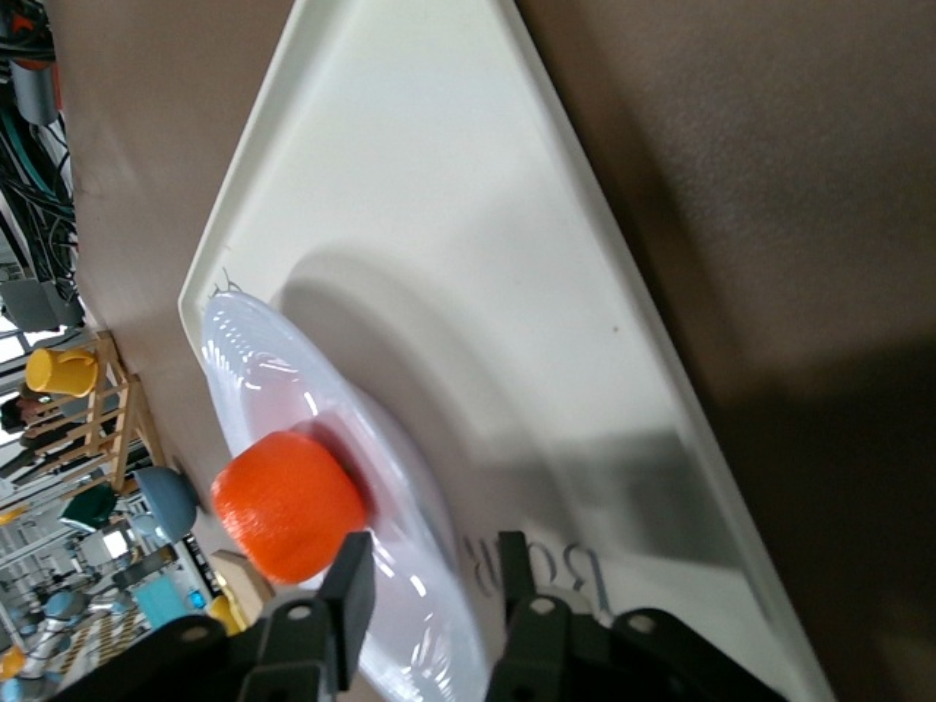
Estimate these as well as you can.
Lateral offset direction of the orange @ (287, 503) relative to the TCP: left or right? left
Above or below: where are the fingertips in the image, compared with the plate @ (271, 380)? below
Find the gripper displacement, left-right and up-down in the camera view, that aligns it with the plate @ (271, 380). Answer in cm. 7.5 left and 3.8 up
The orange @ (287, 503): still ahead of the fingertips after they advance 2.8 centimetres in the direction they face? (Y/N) Y
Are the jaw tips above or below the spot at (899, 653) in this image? above
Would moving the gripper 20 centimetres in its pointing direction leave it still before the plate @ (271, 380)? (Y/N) N
